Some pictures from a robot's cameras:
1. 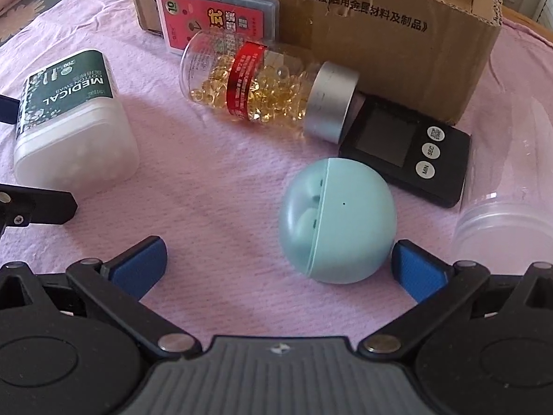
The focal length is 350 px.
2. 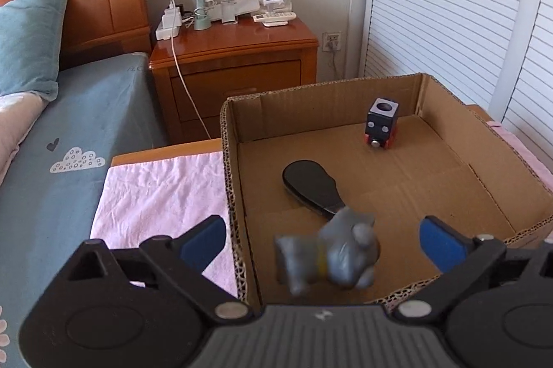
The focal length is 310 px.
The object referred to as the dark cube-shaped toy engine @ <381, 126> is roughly 5.5cm long.
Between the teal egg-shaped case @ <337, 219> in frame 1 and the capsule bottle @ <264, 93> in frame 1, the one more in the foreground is the teal egg-shaped case.
